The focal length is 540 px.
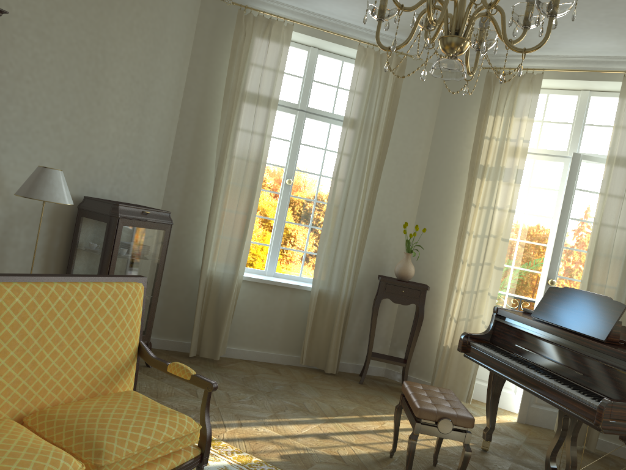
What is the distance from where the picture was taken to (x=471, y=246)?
5.48 meters

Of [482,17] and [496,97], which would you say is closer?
[482,17]

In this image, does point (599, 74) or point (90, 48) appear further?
point (599, 74)

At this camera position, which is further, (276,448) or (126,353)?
(276,448)

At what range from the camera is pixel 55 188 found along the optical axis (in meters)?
3.68

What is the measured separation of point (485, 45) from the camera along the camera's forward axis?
171 cm

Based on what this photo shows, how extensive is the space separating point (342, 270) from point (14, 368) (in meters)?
3.77

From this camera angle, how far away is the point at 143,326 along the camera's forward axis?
4657mm

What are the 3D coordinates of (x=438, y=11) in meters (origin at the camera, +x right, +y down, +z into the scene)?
(0.49, -0.87, 2.12)

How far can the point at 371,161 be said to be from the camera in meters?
5.63

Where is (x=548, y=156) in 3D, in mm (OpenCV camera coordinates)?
(2462, -814, 5664)

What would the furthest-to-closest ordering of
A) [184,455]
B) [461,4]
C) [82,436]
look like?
[184,455] → [82,436] → [461,4]

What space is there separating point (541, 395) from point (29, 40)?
4284mm

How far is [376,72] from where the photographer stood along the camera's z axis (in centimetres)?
558

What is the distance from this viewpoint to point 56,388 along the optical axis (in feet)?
7.74

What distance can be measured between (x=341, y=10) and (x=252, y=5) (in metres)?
0.89

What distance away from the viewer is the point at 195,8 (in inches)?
206

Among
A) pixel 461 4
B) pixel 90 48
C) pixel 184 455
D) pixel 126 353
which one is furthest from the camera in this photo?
pixel 90 48

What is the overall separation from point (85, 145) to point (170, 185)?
101 cm

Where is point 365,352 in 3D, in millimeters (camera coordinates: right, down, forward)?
(583, 1291, 5979)

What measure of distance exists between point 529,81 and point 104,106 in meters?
4.00

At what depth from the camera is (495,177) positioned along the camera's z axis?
5452mm

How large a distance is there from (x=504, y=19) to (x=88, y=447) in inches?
84.5
